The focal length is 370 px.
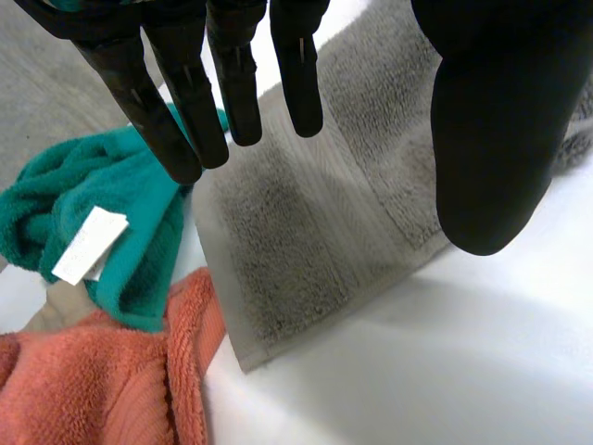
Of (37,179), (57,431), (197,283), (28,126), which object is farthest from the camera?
(28,126)

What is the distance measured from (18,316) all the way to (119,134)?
21.4cm

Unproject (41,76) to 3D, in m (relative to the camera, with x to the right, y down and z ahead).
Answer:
(-0.371, -0.216, 0.522)

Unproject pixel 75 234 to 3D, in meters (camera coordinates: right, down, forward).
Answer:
(-0.136, 0.005, 0.221)

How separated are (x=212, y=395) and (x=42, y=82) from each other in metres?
0.560

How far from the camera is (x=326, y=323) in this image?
0.563 ft

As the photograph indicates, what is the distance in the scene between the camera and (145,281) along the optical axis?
0.229 metres

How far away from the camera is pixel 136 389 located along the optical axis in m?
0.165

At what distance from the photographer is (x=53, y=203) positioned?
1.080ft

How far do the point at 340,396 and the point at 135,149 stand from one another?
0.953 ft

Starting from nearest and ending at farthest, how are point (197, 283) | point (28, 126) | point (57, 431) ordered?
point (57, 431)
point (197, 283)
point (28, 126)

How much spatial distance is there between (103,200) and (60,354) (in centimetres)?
10.5

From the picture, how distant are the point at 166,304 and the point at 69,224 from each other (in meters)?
0.084

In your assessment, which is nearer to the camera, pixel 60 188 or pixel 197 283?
pixel 197 283

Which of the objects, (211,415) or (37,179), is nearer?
(211,415)

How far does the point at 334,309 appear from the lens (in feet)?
0.566

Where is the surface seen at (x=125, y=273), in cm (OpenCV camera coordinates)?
(-9.6, 2.7, 20.3)

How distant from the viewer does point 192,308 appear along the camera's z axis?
0.650 ft

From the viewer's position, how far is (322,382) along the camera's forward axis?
160mm

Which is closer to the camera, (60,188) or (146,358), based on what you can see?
(146,358)

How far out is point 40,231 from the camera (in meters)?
0.319

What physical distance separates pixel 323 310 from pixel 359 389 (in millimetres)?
39

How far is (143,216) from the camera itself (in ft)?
0.756
